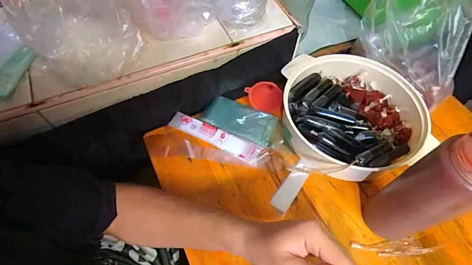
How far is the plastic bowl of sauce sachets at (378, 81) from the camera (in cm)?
49.7
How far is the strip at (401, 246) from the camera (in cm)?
41.4
